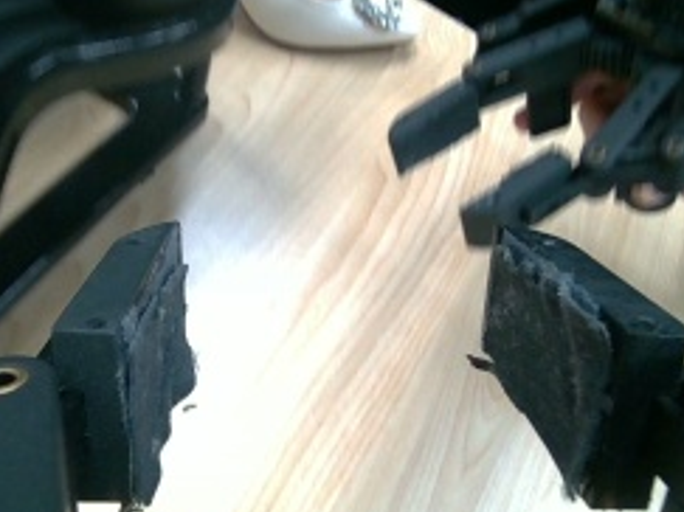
Of pixel (x=448, y=97) and pixel (x=325, y=139), nearest the camera position is pixel (x=448, y=97).
From the viewpoint of this photo, pixel (x=282, y=66) is 0.43 m away.
A string stretched from pixel (x=325, y=139) to pixel (x=350, y=504) would measure 0.23 m.
Comparing how far pixel (x=350, y=504) and pixel (x=606, y=246) are from the camera, the farther is pixel (x=606, y=246).
